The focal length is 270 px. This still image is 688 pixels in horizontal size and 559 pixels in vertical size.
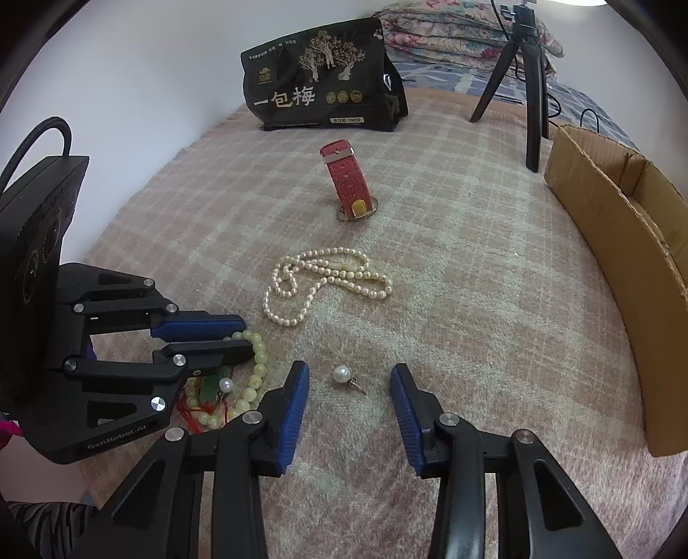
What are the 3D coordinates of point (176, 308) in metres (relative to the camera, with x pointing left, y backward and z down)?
(0.100, -0.134, 0.006)

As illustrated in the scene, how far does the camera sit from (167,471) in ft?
0.159

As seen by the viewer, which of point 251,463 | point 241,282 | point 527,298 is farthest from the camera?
point 241,282

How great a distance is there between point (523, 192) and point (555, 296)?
0.108 metres

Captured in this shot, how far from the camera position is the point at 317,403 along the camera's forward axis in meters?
0.124

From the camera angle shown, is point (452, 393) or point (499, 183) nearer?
point (452, 393)

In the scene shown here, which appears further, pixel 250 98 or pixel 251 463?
pixel 250 98

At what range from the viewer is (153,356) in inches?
4.26

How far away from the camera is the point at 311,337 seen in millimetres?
144

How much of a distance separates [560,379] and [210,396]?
198 mm

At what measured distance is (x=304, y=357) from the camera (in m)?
0.139

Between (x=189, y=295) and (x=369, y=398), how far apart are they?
157 millimetres

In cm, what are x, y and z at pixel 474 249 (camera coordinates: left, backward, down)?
(-8.4, -15.5, -3.2)

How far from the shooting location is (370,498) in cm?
9.5

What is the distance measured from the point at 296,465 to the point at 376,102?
345mm

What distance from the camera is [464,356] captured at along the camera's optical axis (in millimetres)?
122

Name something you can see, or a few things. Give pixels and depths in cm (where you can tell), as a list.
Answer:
- pearl earring (344, 376): 12.4 cm
- pearl necklace (326, 281)
- checked blanket (472, 301): 13.7 cm
- cardboard box (618, 275)
- red watch (346, 185): 15.1 cm

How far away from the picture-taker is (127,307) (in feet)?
0.366
